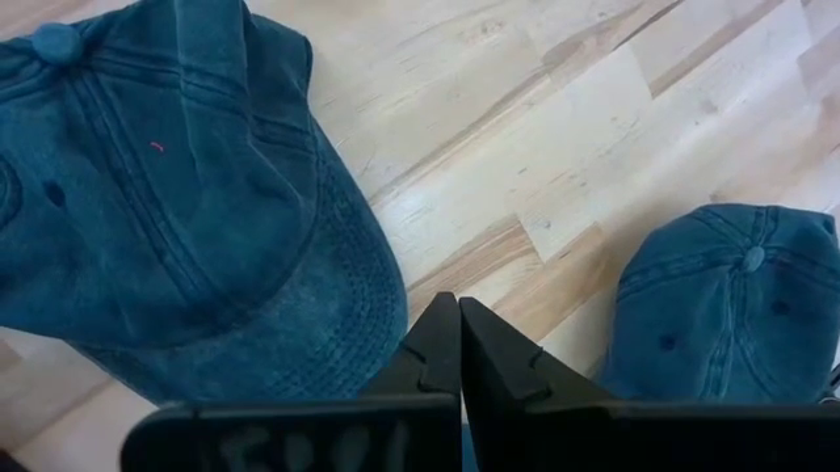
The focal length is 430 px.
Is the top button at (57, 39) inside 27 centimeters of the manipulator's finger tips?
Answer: Yes.
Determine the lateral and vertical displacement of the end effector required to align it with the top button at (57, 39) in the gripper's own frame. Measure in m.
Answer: 0.163 to the left, 0.074 up
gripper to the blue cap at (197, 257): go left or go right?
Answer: left
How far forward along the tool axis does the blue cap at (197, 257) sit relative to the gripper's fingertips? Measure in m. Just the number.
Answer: 0.065
